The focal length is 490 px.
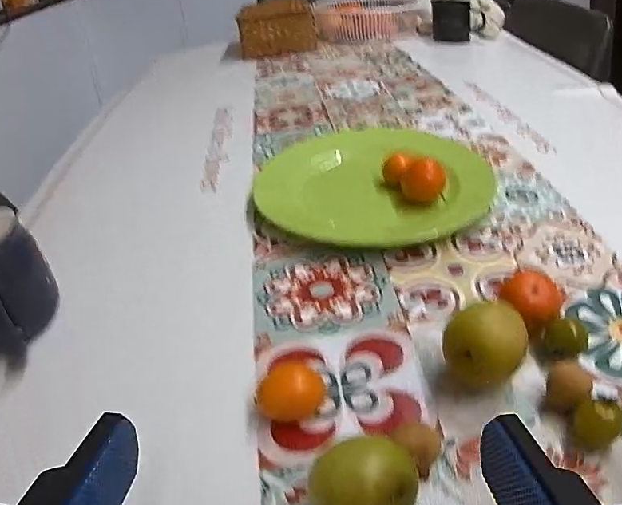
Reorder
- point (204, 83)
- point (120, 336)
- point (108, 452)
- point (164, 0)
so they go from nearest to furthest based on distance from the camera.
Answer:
point (108, 452)
point (120, 336)
point (204, 83)
point (164, 0)

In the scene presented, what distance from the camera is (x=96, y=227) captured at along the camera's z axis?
0.469 m

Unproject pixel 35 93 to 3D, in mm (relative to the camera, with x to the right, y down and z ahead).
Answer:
(-903, -540, 1381)

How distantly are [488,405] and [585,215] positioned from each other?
9.41 inches

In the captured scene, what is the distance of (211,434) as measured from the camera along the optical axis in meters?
0.258

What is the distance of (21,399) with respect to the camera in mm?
290

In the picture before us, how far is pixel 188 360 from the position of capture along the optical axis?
0.308 metres

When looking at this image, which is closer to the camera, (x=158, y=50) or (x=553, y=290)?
(x=553, y=290)

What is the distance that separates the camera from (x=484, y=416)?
0.247 metres

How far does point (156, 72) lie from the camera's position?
1.014 metres

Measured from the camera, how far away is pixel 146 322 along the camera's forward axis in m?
0.341

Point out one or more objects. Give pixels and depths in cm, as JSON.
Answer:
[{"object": "counter", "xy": [124, 304], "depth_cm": 36.1}]

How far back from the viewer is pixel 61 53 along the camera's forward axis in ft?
5.175

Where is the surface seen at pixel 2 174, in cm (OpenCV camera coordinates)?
(-86.7, -23.6, 118.2)

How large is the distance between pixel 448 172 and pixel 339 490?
0.341 meters

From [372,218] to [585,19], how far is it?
2.482 feet

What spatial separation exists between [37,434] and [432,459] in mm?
240

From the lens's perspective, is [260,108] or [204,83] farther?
[204,83]
